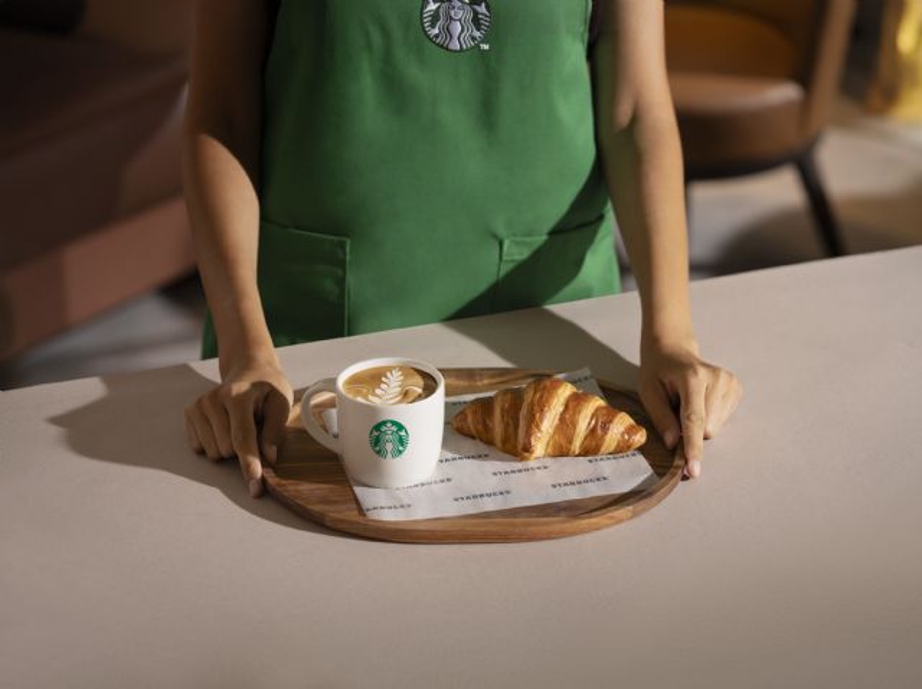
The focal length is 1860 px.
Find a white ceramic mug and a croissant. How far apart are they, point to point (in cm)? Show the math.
White ceramic mug: at (382, 430), depth ≈ 153.3 cm
Croissant: at (549, 423), depth ≈ 160.9 cm
Offset across the image ≈ 14.1 cm
Depth offset = 160.9 - 153.3 = 7.6 cm
Straight-line distance = √(offset across the image² + depth offset²) = √(14.1² + 7.6²) = 16.0 cm
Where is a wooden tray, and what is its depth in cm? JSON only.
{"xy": [538, 522], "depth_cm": 151.8}
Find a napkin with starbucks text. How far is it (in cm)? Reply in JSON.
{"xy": [500, 473], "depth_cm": 159.3}
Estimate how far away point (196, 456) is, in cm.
164.3
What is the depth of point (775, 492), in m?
1.590
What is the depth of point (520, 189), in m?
1.951
